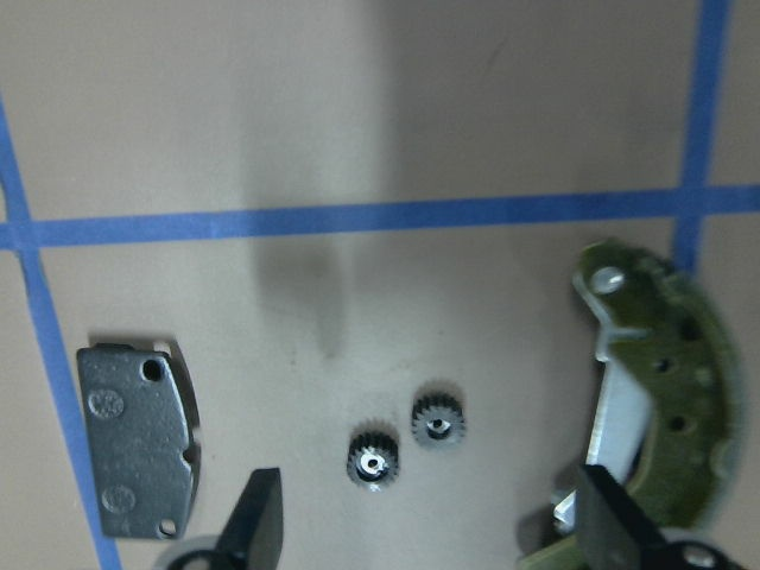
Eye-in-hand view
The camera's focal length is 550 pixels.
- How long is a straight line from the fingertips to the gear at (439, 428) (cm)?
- 6.2 cm in a straight line.
